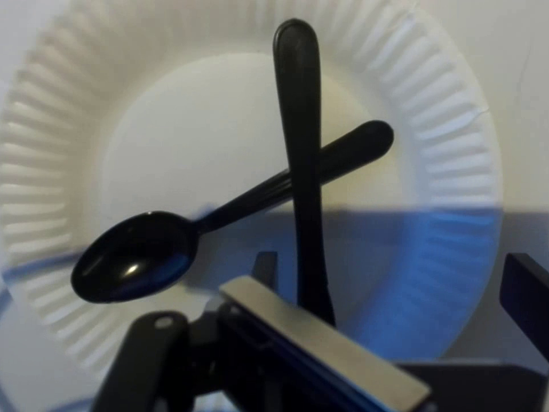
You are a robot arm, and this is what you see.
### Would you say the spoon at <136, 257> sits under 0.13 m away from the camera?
no

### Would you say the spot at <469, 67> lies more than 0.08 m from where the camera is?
yes

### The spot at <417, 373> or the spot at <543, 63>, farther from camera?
the spot at <543, 63>

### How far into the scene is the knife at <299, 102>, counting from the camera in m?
0.171 m

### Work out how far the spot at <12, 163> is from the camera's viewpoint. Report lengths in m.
0.192 m

